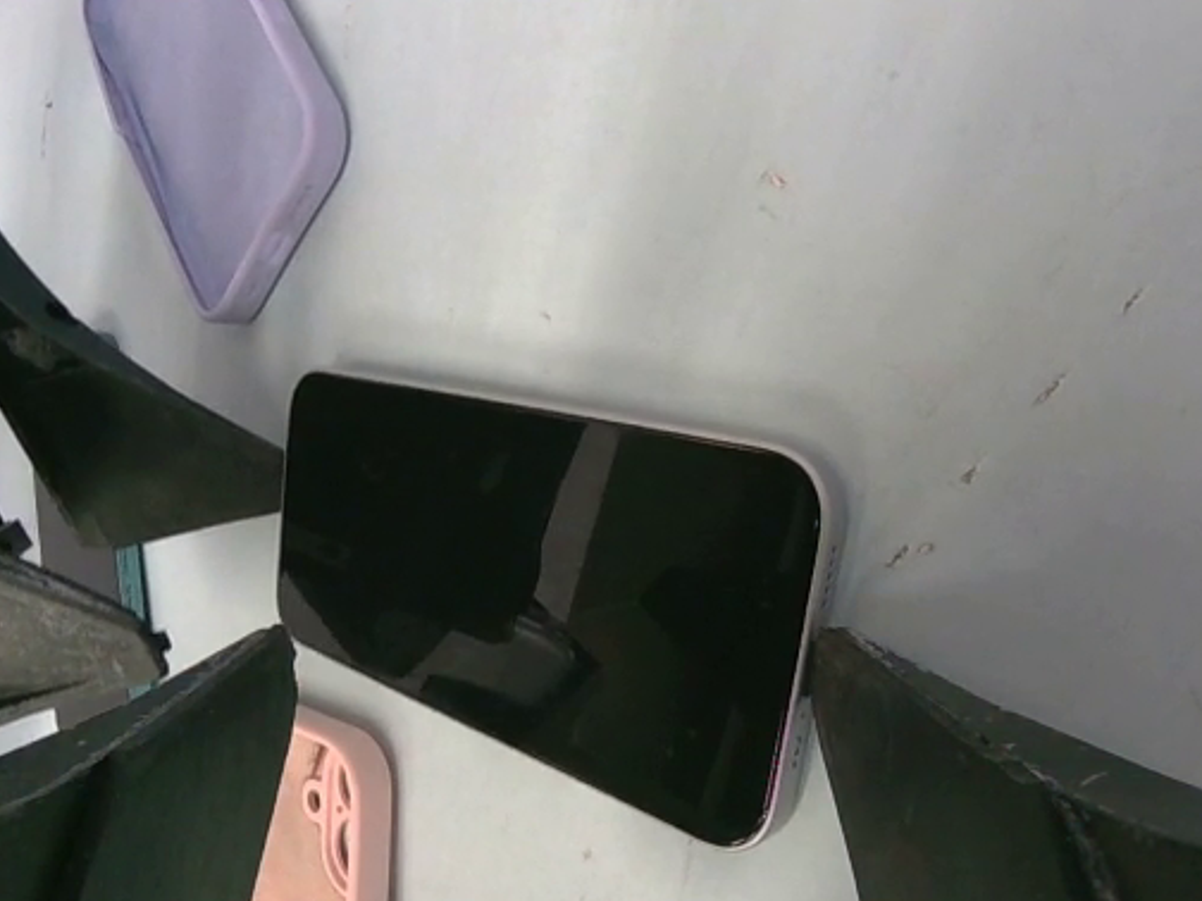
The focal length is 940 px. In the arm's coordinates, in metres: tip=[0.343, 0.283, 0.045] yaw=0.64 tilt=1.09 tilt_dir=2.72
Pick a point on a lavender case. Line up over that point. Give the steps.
Lavender case: pixel (220, 94)
Where the gripper would land: (670, 632)
Offset right in the picture ≈ -0.146 m
Offset up in the picture ≈ 0.145 m
Picture right, in the arm's axes = (cos(yaw), sin(yaw)) = (cos(0.64), sin(0.64)) = (0.802, 0.597)
Picture up, in the arm's axes = (-sin(yaw), cos(yaw)) = (-0.597, 0.802)
Move = offset right × picture right + offset up × picture up = -0.146 × (0.802, 0.597) + 0.145 × (-0.597, 0.802) = (-0.204, 0.029) m
Target = tip + move = (0.343, 0.283) + (-0.204, 0.029) = (0.139, 0.312) m
Distance to move = √((-0.204)² + 0.029²) = 0.206 m
Lined up before moving (within 0.02 m)? 0.206 ≥ 0.02, so no
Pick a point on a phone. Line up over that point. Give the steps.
Phone: pixel (595, 589)
Where the gripper would land: (670, 632)
Offset right in the picture ≈ -0.017 m
Offset up in the picture ≈ 0.008 m
Picture right, in the arm's axes = (cos(yaw), sin(yaw)) = (cos(0.64), sin(0.64)) = (0.802, 0.597)
Picture up, in the arm's axes = (-sin(yaw), cos(yaw)) = (-0.597, 0.802)
Move = offset right × picture right + offset up × picture up = -0.017 × (0.802, 0.597) + 0.008 × (-0.597, 0.802) = (-0.018, -0.004) m
Target = tip + move = (0.343, 0.283) + (-0.018, -0.004) = (0.325, 0.279) m
Distance to move = √((-0.018)² + (-0.004)²) = 0.018 m
Lined up before moving (within 0.02 m)? 0.018 < 0.02, so yes
